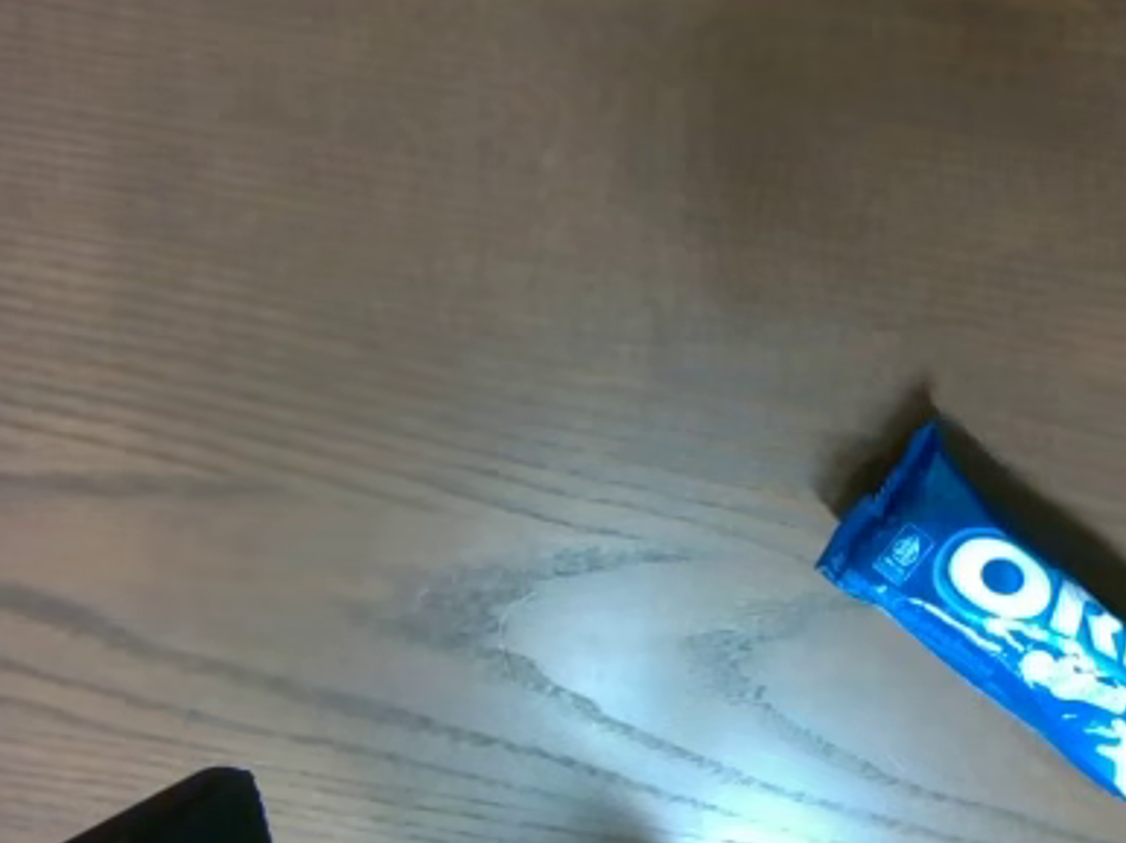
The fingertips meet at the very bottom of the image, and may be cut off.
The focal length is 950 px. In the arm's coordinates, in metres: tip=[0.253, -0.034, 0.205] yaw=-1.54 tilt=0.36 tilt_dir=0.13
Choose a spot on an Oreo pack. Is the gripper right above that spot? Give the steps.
Oreo pack: pixel (923, 555)
Where the gripper would land: (713, 526)
Gap right in the picture ≈ 0.060 m
Gap up in the picture ≈ -0.003 m
Picture right, in the arm's axes = (cos(yaw), sin(yaw)) = (cos(-1.54), sin(-1.54)) = (0.031, -1.000)
Picture up, in the arm's axes = (-sin(yaw), cos(yaw)) = (1.000, 0.031)
Move = gap right × picture right + gap up × picture up = 0.060 × (0.031, -1.000) + (-0.003) × (1.000, 0.031) = (-0.001, -0.060) m
Target = tip + move = (0.253, -0.034) + (-0.001, -0.060) = (0.252, -0.094) m
Length of the move = √((-0.001)² + (-0.060)²) = 0.060 m
Lined up (within 0.02 m)? 0.060 ≥ 0.02, so no
